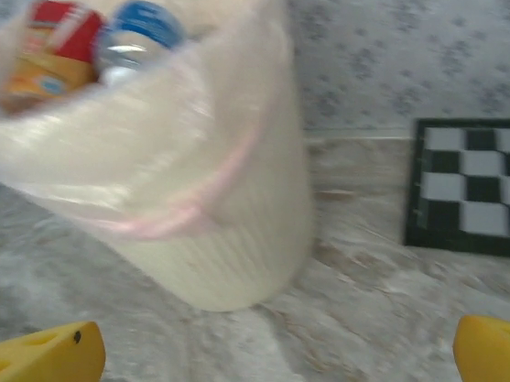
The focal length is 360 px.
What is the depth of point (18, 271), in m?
0.542
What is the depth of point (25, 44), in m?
0.253
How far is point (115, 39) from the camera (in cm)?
24.7
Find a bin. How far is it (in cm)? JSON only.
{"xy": [177, 163], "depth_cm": 21.5}
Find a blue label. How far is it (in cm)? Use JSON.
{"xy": [144, 17], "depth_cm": 25.9}
